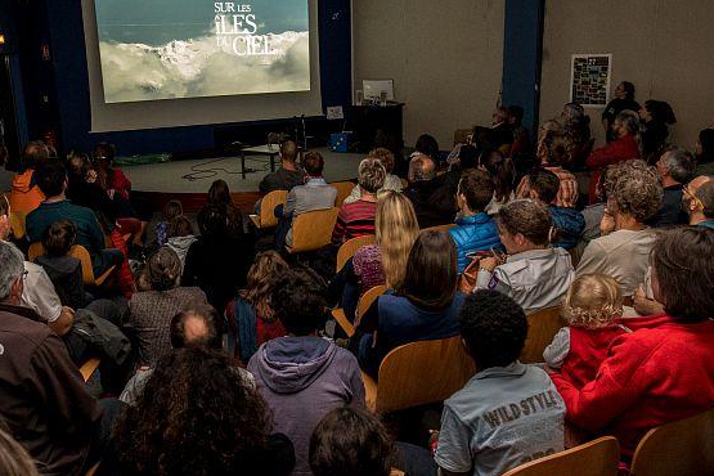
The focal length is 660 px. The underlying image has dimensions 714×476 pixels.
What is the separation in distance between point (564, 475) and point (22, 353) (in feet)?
5.41

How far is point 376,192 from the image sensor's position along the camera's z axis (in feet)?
16.2

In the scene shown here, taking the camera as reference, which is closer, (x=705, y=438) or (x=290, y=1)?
(x=705, y=438)

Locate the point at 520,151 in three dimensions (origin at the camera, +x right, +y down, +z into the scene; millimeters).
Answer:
(1890, -1040, 8220)

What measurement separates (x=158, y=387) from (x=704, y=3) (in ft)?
28.9

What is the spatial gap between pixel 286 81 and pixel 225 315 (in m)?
8.72

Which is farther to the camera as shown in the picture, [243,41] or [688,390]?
[243,41]

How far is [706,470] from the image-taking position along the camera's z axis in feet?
8.12

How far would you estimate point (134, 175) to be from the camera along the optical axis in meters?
9.69

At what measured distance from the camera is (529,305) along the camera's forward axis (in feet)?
10.8

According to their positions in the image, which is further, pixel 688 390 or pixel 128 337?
pixel 128 337

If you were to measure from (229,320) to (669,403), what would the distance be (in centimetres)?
208

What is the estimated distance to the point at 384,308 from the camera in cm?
292

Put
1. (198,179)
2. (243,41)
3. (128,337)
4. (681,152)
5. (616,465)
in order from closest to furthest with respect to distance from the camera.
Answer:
(616,465) → (128,337) → (681,152) → (198,179) → (243,41)

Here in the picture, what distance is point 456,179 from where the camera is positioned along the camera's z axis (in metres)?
5.85

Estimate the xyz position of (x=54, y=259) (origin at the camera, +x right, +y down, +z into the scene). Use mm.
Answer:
(-1715, 121, 3511)

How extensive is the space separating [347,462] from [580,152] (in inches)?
299

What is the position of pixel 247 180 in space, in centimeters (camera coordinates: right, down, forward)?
(-157, -81, 917)

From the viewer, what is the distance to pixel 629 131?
297 inches

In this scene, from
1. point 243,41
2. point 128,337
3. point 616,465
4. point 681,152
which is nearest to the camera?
point 616,465

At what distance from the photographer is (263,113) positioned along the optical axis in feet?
38.3

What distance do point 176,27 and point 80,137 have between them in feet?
7.87

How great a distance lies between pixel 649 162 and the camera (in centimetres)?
730
